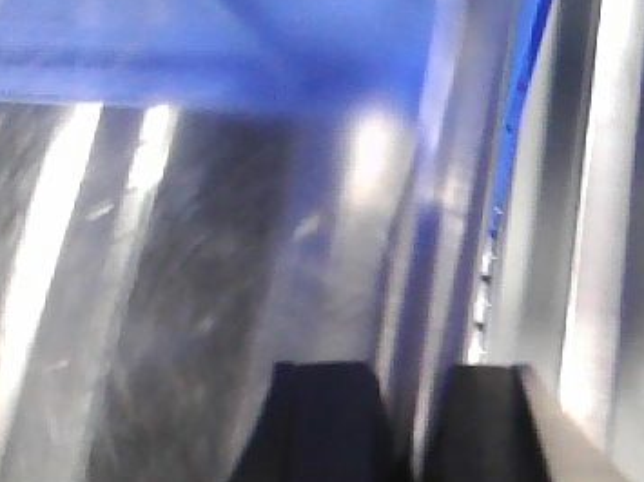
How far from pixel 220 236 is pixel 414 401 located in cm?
14.3

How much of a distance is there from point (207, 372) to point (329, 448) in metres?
0.145

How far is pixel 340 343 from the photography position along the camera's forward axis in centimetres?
23.1

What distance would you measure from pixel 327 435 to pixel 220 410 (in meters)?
0.139

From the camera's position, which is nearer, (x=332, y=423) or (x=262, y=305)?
(x=332, y=423)

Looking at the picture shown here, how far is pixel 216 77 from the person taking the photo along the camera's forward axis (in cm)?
25.3

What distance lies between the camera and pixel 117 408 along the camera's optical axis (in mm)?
242

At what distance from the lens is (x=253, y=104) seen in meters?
0.254

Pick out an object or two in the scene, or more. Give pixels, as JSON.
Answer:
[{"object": "bright steel band", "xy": [606, 144]}]

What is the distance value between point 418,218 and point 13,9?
126 mm

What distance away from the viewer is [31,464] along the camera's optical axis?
0.241 metres

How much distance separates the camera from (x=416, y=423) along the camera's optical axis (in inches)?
4.24

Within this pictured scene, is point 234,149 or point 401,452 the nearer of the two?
point 401,452

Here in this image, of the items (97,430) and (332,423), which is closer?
(332,423)

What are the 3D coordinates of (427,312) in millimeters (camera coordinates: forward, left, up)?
(149, -17, -12)

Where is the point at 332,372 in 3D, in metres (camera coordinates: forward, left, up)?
(0.111, -0.001, -0.016)

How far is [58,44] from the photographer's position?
25.3 cm

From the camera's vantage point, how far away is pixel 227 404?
0.770 feet
